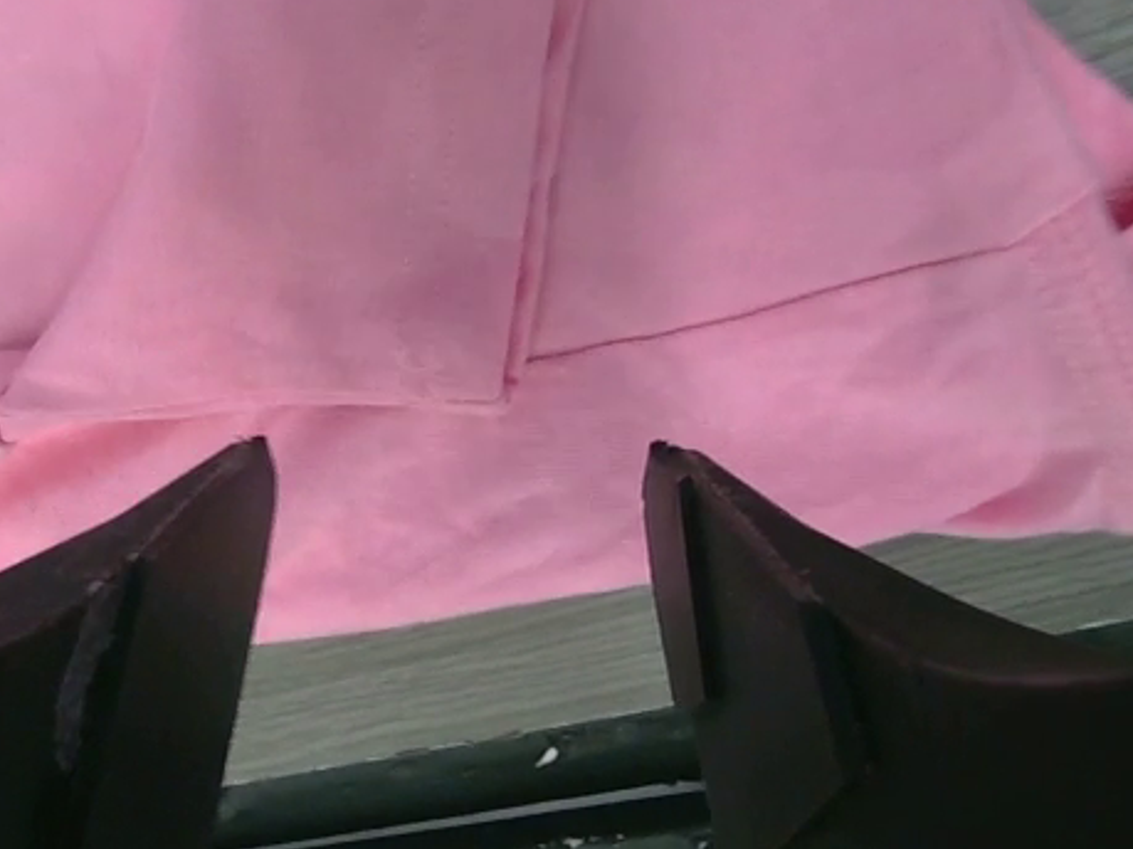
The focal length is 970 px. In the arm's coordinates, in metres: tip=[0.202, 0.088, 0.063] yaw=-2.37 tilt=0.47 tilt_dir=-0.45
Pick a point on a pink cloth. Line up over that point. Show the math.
Pink cloth: at (465, 132)
Where the gripper would land: (506, 342)
Gap right in the image ≈ -0.008 m
Gap up in the image ≈ 0.042 m
Image right, in the arm's axes = (cos(yaw), sin(yaw)) = (cos(-2.37), sin(-2.37)) = (-0.717, -0.697)
Image up, in the arm's axes = (-sin(yaw), cos(yaw)) = (0.697, -0.717)
Move = gap right × image right + gap up × image up = -0.008 × (-0.717, -0.697) + 0.042 × (0.697, -0.717) = (0.035, -0.025) m
New position = tip + move = (0.202, 0.088) + (0.035, -0.025) = (0.237, 0.063) m
Distance to move = √(0.035² + (-0.025)²) = 0.043 m
Lined up already (within 0.02 m)? 0.043 ≥ 0.02, so no
